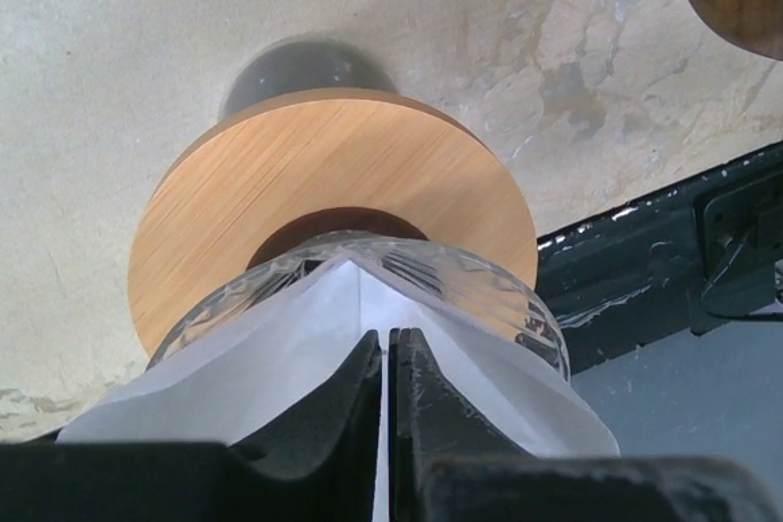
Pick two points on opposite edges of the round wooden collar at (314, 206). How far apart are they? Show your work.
True size ≈ 10.2 cm
Opposite edges: (134, 239), (509, 172)
Size in the image = √((509 - 134)² + (239 - 172)²) = 381 px
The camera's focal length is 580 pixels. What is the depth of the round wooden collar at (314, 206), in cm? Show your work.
Depth = focal length × true size / size in the image = 580 × 10.2 / 381 = 15.5 cm
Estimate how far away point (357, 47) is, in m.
0.275
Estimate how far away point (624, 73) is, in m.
0.311
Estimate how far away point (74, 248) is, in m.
0.293
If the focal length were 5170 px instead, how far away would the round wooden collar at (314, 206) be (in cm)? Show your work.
Depth = focal length × true size / size in the image = 5170 × 10.2 / 381 = 138.4 cm
